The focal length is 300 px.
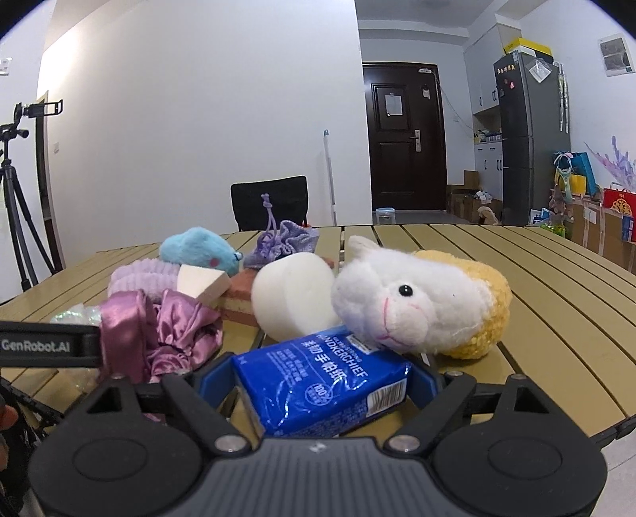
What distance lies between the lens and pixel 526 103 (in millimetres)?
1698

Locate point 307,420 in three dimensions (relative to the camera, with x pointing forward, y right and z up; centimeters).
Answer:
(9.7, -0.5, -4.7)

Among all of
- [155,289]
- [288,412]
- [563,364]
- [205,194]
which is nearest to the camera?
[288,412]

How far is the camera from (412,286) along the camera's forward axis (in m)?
0.118

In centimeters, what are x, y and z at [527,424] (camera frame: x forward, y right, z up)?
(5.3, 5.1, -3.3)

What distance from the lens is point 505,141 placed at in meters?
2.272

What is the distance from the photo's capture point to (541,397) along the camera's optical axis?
0.067 metres

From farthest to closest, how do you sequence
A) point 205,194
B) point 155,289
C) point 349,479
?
point 205,194, point 155,289, point 349,479

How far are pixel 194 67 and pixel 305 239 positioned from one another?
202.8 centimetres

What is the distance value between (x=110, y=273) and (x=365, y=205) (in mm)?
1519

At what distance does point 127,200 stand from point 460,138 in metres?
4.039

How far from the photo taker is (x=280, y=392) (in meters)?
0.104

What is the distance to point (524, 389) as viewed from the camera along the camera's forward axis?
7.3 cm

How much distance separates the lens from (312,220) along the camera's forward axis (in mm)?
1794

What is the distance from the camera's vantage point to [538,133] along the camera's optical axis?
5.824 feet

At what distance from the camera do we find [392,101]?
3369 mm

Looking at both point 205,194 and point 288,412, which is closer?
point 288,412

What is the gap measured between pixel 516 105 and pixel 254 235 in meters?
2.745

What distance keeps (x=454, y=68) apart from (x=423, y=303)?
4.659 metres

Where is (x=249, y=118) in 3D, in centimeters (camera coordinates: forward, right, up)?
(157.5, -43.2, 104.1)

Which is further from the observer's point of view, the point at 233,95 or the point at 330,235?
the point at 233,95

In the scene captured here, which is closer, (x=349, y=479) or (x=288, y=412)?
(x=349, y=479)

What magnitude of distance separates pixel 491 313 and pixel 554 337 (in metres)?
0.099
